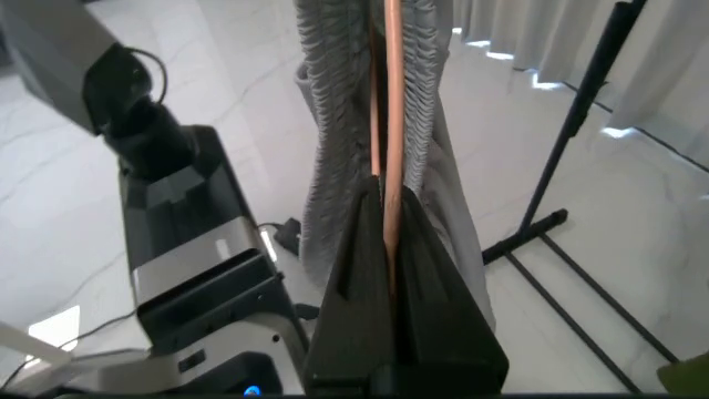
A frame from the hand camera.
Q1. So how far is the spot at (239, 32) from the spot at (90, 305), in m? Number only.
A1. 1.761

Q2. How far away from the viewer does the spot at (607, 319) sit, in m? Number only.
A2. 0.998

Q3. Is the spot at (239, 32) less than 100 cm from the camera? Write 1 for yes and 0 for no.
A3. 0

